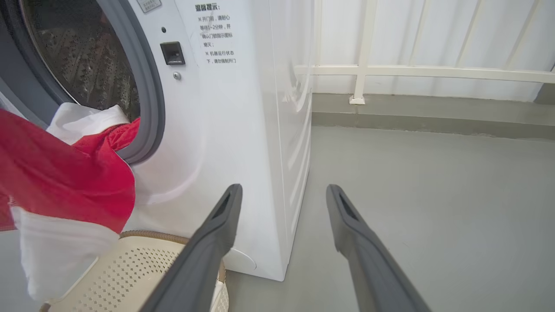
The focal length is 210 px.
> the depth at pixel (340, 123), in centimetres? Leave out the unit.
106
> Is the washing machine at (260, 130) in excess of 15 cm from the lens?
yes
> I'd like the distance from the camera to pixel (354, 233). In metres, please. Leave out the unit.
0.08
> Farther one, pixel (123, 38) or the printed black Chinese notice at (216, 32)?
pixel (123, 38)
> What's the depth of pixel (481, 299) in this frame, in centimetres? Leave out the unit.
43
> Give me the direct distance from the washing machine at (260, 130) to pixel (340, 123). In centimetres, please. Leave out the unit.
91
